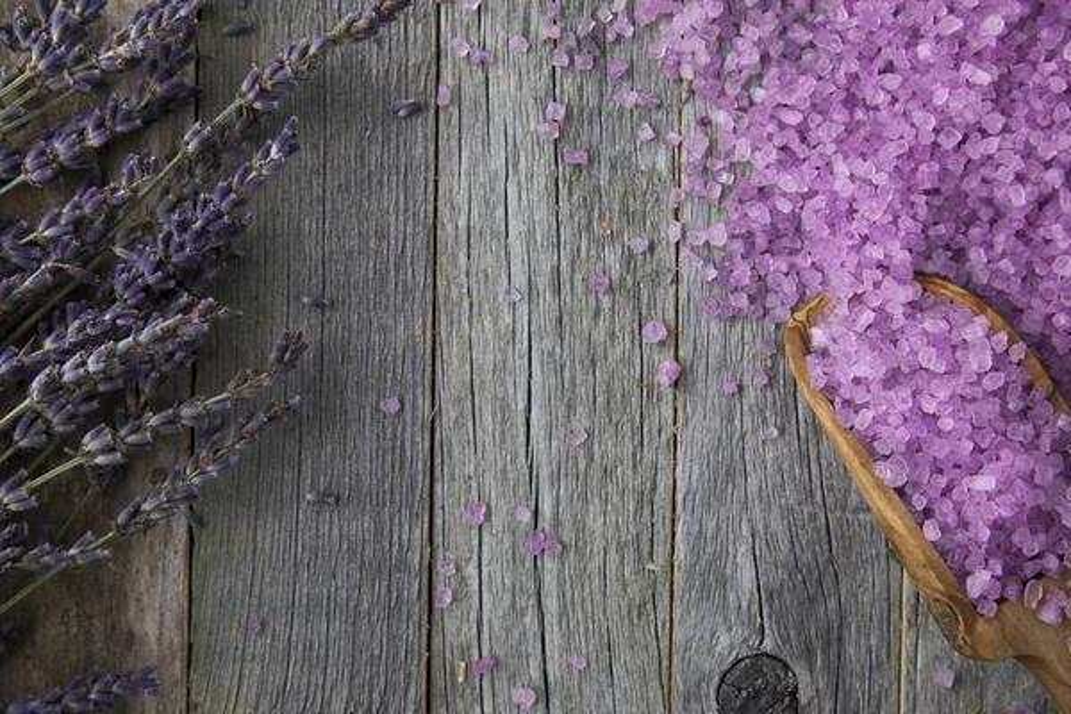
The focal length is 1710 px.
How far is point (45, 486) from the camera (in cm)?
42.3
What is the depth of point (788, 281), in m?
0.426
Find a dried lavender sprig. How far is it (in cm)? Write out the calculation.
Location: (168, 420)
Opposite edges: (0, 506), (307, 345)
Apparent size = sqrt((307 - 0)^2 + (506 - 345)^2) = 347 px
Physical size ≈ 8.0 cm
Distance from the camera = focal length * physical size / apparent size = 1710 * 8.0 / 347 = 39.4 cm
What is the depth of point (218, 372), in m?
0.428
